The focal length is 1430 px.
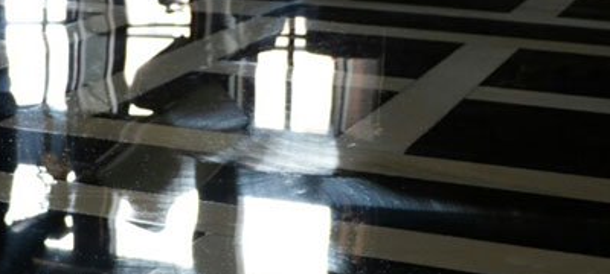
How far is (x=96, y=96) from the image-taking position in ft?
6.23

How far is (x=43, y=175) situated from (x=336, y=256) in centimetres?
38

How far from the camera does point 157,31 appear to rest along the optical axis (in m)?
2.41

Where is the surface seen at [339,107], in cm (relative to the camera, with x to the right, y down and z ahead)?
(4, -4, 186)

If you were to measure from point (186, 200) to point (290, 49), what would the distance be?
0.86 m

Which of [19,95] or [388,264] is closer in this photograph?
[388,264]

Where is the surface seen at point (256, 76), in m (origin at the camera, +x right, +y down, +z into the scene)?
(-0.07, -0.09, 2.04)

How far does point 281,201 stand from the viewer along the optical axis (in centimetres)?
144

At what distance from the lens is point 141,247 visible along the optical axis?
1288mm

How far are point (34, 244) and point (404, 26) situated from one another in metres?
1.32

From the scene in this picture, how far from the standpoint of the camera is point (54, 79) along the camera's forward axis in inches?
78.9

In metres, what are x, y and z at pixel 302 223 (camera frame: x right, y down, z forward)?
(0.00, 0.08, 1.37)

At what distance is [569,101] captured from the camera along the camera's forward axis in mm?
1943

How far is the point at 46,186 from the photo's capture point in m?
1.47

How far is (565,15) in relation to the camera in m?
2.66

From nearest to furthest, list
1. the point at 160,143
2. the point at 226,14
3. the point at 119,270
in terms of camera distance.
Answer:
1. the point at 119,270
2. the point at 160,143
3. the point at 226,14

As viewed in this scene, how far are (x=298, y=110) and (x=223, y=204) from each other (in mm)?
440

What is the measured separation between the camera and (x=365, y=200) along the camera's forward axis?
146 centimetres

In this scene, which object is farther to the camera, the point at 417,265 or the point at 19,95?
the point at 19,95

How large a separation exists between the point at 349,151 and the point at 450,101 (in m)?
0.32

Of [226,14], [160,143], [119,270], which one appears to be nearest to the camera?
[119,270]

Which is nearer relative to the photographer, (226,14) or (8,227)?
(8,227)

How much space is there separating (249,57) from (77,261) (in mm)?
979
